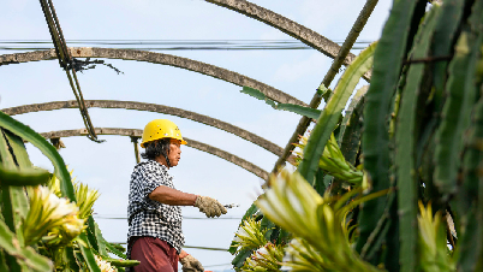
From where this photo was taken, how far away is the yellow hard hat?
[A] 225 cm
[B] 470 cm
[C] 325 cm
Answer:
B
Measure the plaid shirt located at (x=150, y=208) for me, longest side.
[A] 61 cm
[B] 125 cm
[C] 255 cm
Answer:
A
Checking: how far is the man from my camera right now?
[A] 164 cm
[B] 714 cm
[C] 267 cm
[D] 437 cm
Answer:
D
